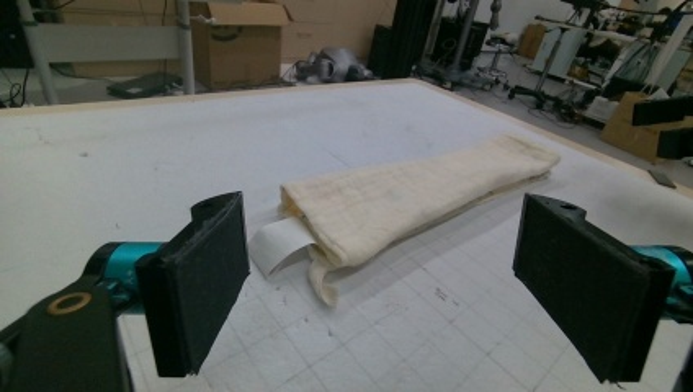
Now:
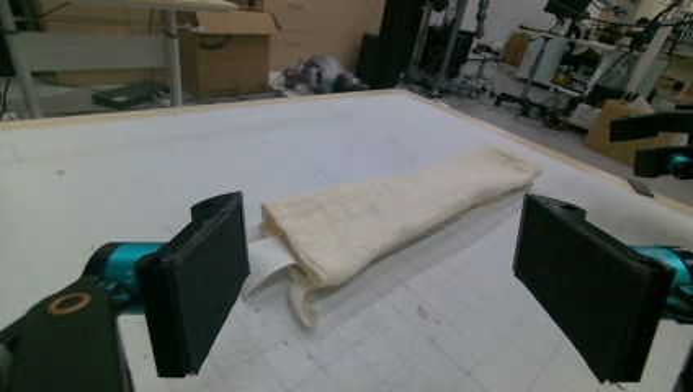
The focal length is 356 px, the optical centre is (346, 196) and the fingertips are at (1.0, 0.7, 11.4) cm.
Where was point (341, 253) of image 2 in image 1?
[360, 235]
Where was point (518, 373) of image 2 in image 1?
[538, 354]
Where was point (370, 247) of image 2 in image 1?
[388, 229]
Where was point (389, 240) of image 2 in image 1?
[408, 223]
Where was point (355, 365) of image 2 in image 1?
[375, 342]
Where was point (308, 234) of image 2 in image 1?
[327, 215]
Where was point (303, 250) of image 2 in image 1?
[322, 231]
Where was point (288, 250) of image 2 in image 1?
[307, 231]
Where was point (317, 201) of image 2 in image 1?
[336, 184]
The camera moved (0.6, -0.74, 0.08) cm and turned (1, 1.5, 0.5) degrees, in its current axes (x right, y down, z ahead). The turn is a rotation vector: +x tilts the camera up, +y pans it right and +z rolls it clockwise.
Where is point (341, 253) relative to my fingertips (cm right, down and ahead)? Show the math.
Match in image 1: (360, 235)
Lens distortion: small
With the camera's turn undone = (360, 235) rotated by (-1, -1.5, -0.5) degrees = (351, 241)
Shift in y = 241 - 253 = -12 px
Pixels from centre = 241 - 196 = 45 px
Depth = (focal length · move down - pixels from centre · move ahead) / shift = (356 · (-0.74) - 45 · 0.08) / (-12) = (-263.44 - 3.6) / (-12) = -267.04 / (-12) = 22.3 cm
Right of the camera = (x - centre x) · depth / focal length = (341 - 346) · 22.3 / 356 = -0.3 cm
Down from the camera = (y - centre y) · depth / focal length = (253 - 196) · 22.3 / 356 = 3.6 cm
From the fingertips = (right, down, depth) - fingertips = (-0.3, 3.6, 22.3) - (1.0, 0.7, 11.4) = (-1.3, 2.9, 10.9) cm
Between the fingers? no
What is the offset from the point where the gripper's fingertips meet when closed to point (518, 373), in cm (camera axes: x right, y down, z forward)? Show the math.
Match in image 1: (538, 354)
Lens distortion: small
With the camera's turn undone = (538, 354) rotated by (-1, -1.5, -0.5) degrees = (529, 358)
Shift in y = 358 - 373 = -15 px
Pixels from centre = 358 - 196 = 162 px
Depth = (focal length · move down - pixels from centre · move ahead) / shift = (356 · (-0.74) - 162 · 0.08) / (-15) = (-263.44 - 12.96) / (-15) = -276.4 / (-15) = 18.4 cm
Right of the camera ≈ 9.0 cm
Down from the camera ≈ 9.3 cm
From the fingertips = (right, down, depth) - fingertips = (9.0, 9.3, 18.4) - (1.0, 0.7, 11.4) = (8.0, 8.6, 7.0) cm
Between the fingers? no
